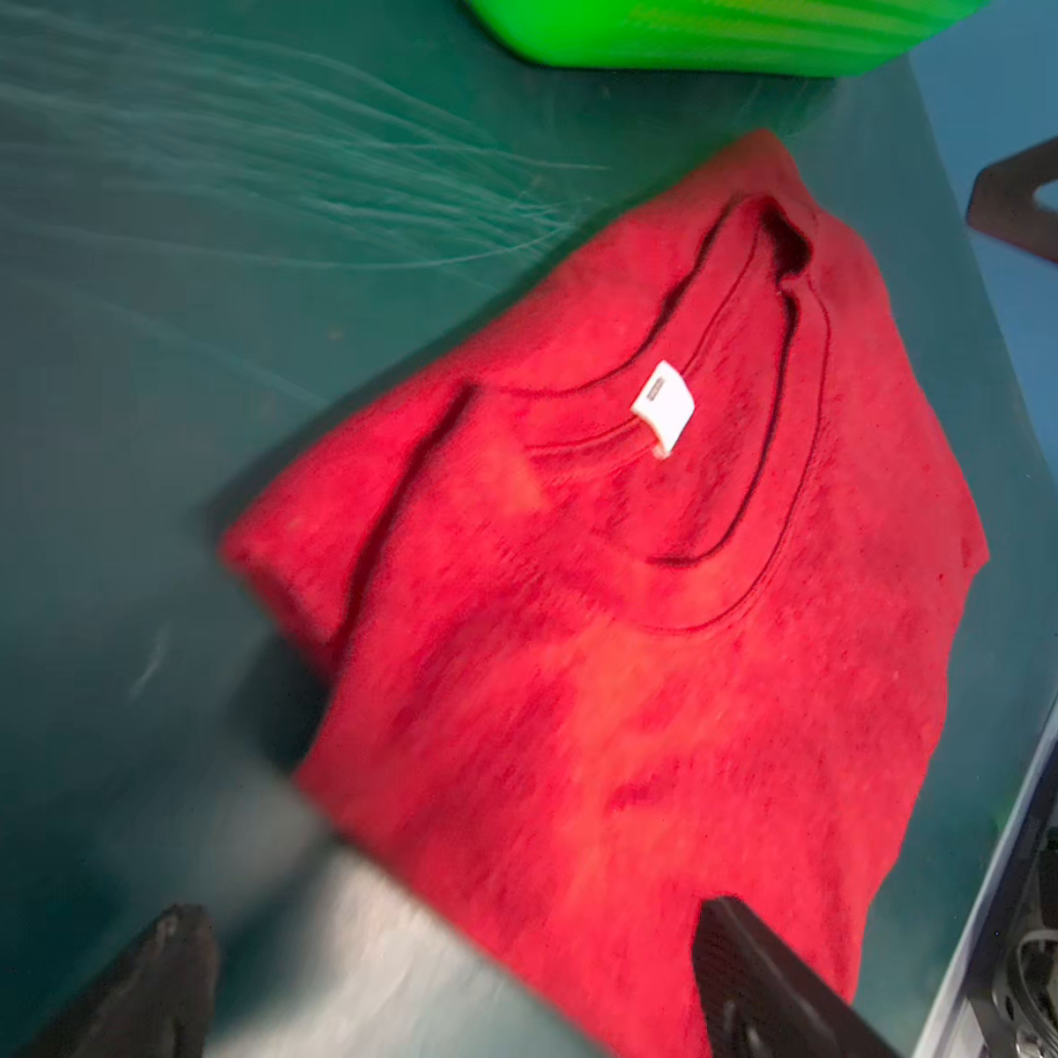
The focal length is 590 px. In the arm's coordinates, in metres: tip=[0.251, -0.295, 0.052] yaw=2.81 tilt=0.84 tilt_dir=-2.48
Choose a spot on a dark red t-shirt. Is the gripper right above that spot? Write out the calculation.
Dark red t-shirt: at (630, 651)
Going straight down, the gripper lands at: (375, 847)
Gap right in the picture ≈ 0.070 m
Gap up in the picture ≈ 0.039 m
Picture right, in the arm's axes = (cos(yaw), sin(yaw)) = (cos(2.81), sin(2.81)) = (-0.946, 0.326)
Picture up, in the arm's axes = (-sin(yaw), cos(yaw)) = (-0.326, -0.946)
Move = gap right × picture right + gap up × picture up = 0.070 × (-0.946, 0.326) + 0.039 × (-0.326, -0.946) = (-0.079, -0.014) m
Target = tip + move = (0.251, -0.295) + (-0.079, -0.014) = (0.172, -0.309) m
Length of the move = √((-0.079)² + (-0.014)²) = 0.080 m
Lined up (within 0.02 m)? 0.080 ≥ 0.02, so no
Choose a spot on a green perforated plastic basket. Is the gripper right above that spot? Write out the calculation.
Green perforated plastic basket: at (818, 38)
Going straight down, the gripper lands at: (375, 847)
Gap right in the picture ≈ 0.163 m
Gap up in the picture ≈ 0.260 m
Picture right, in the arm's axes = (cos(yaw), sin(yaw)) = (cos(2.81), sin(2.81)) = (-0.946, 0.326)
Picture up, in the arm's axes = (-sin(yaw), cos(yaw)) = (-0.326, -0.946)
Move = gap right × picture right + gap up × picture up = 0.163 × (-0.946, 0.326) + 0.260 × (-0.326, -0.946) = (-0.239, -0.193) m
Target = tip + move = (0.251, -0.295) + (-0.239, -0.193) = (0.012, -0.488) m
Length of the move = √((-0.239)² + (-0.193)²) = 0.307 m
Lined up (within 0.02 m)? 0.307 ≥ 0.02, so no
